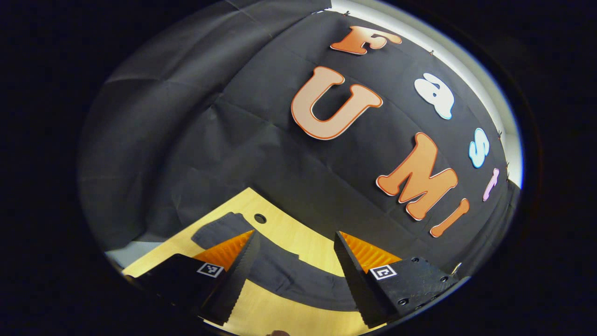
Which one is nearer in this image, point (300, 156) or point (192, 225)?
point (192, 225)

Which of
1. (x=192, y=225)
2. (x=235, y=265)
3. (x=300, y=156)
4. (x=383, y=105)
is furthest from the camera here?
(x=300, y=156)

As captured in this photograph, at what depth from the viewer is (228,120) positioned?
0.592m

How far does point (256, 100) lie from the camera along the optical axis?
1.826 feet

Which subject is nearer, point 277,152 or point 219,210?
point 219,210

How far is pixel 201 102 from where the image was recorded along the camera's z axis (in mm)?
477

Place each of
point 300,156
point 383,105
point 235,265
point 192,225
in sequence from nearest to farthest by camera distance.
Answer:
point 235,265 < point 192,225 < point 383,105 < point 300,156

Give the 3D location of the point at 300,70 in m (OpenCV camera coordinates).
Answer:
(0.010, -0.496, 0.508)

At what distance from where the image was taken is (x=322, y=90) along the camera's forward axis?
503 mm

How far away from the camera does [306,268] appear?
452mm

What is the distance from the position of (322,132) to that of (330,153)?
0.098 meters

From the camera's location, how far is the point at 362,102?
1.514 feet

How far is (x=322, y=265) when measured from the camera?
52.3cm

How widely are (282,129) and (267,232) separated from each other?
1.612ft

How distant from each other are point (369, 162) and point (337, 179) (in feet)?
0.504

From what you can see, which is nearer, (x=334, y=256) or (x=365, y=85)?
(x=365, y=85)

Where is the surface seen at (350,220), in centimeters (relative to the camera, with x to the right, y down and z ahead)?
(24.6, 25.9, 62.8)

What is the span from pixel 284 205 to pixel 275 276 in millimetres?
420

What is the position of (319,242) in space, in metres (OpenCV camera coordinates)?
(0.108, 0.409, 0.672)

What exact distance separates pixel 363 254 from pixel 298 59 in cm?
75.0

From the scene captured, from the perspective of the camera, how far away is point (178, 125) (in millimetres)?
449

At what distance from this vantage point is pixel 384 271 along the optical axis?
2.37 inches

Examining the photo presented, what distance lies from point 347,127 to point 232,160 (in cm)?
55.5
